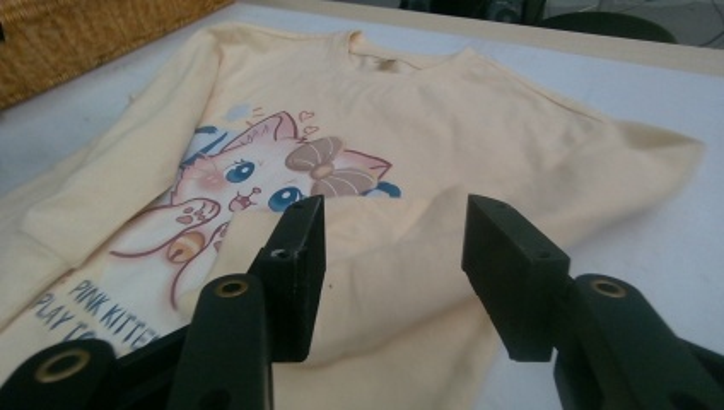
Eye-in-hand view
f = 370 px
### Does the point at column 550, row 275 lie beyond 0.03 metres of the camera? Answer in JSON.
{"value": true}

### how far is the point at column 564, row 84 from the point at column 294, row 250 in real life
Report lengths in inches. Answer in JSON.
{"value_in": 11.3}

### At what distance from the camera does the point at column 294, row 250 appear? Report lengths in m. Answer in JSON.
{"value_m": 0.077}

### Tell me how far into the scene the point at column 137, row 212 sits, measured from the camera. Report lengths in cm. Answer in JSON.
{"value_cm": 24.6}

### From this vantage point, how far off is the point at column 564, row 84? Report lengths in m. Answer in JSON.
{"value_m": 0.285}

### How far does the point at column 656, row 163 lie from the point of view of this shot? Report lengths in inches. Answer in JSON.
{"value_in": 8.5}

